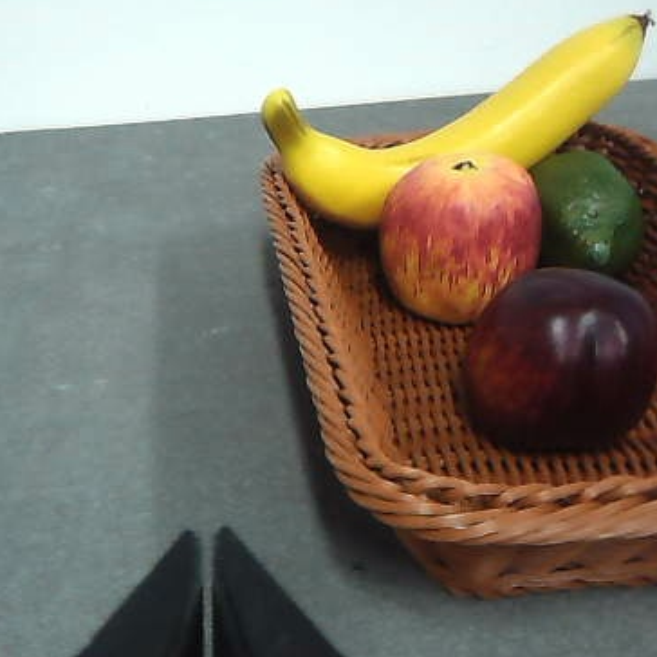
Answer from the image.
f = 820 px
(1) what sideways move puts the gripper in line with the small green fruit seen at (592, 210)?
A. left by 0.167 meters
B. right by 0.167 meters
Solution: B.
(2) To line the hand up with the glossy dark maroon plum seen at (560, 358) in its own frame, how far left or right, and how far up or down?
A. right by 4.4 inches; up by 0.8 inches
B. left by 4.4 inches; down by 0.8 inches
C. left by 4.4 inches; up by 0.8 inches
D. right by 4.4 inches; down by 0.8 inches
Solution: D.
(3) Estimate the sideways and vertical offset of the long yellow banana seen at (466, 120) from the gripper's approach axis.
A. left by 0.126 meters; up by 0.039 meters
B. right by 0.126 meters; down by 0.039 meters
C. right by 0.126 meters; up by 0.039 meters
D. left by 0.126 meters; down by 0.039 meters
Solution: C.
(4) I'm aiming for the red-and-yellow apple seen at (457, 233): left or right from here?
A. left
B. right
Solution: B.
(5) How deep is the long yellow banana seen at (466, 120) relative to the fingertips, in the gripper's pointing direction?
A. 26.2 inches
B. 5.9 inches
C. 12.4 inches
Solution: C.
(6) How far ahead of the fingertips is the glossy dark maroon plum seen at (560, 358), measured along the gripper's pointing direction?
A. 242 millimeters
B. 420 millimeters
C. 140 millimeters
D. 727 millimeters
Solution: C.
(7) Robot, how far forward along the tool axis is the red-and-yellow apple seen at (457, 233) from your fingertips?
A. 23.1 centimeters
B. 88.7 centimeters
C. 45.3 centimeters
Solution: A.
